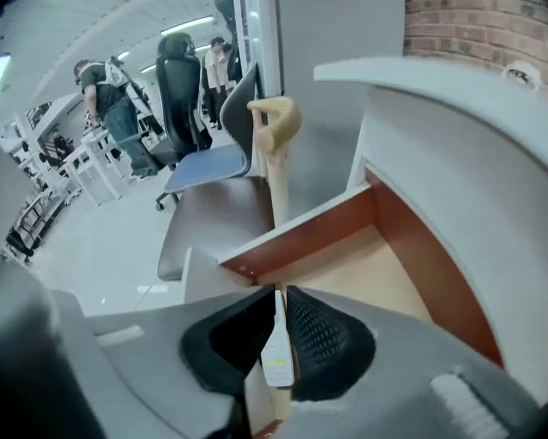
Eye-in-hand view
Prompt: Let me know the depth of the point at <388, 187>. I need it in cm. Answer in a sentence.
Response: The distance from the camera to the point at <388, 187> is 13.1 cm.

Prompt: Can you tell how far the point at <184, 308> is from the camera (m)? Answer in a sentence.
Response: In camera coordinates, the point at <184, 308> has a depth of 0.067 m.

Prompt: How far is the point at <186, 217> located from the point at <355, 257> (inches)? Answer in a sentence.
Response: The Euclidean distance from the point at <186, 217> to the point at <355, 257> measures 18.3 in.

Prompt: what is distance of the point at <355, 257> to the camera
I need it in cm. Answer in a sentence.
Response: From the viewpoint of this photo, the point at <355, 257> is 22.7 cm away.

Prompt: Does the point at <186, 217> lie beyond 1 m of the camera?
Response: No.

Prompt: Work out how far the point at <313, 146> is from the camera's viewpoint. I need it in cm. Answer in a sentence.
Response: The camera sees the point at <313, 146> at a depth of 51.9 cm.

